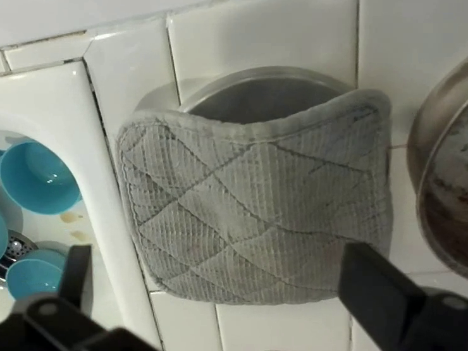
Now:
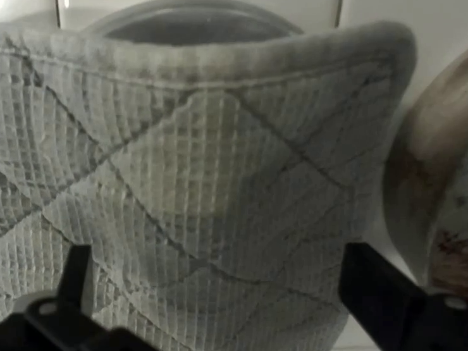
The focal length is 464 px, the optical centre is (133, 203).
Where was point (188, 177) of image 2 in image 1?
[256, 182]
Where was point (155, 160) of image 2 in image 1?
[238, 175]
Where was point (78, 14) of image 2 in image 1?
[190, 83]
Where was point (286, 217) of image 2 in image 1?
[321, 194]
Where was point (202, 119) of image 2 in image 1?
[258, 156]
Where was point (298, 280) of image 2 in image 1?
[340, 230]
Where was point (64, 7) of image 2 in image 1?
[180, 80]
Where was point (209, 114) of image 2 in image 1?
[261, 153]
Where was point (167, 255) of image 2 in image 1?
[250, 221]
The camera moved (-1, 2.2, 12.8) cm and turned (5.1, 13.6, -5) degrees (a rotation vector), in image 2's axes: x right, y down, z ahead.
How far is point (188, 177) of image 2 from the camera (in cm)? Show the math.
Match in image 1: (256, 182)
Lens distortion: small
Without the rotation = (256, 182) rotated by (-5.1, -13.6, 5) degrees = (143, 229)
Shift in y = 229 − 177 = 52 px
Pixels from centre = 229 − 203 = 26 px
Depth = (focal length × move down − pixels from centre × move ahead) / shift = (464 × 2.2 − 26 × 12.8) / 52 = (1020.8 − 332.8) / 52 = 688 / 52 = 13.2 cm
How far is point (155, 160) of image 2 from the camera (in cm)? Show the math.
Match in image 1: (238, 175)
Lens distortion: small
Without the rotation = (238, 175) rotated by (-5.1, -13.6, 5) degrees = (126, 221)
Shift in y = 221 − 160 = 61 px
Pixels from centre = 221 − 203 = 18 px
Depth = (focal length × move down − pixels from centre × move ahead) / shift = (464 × 2.2 − 18 × 12.8) / 61 = (1020.8 − 230.4) / 61 = 790.4 / 61 = 13.0 cm
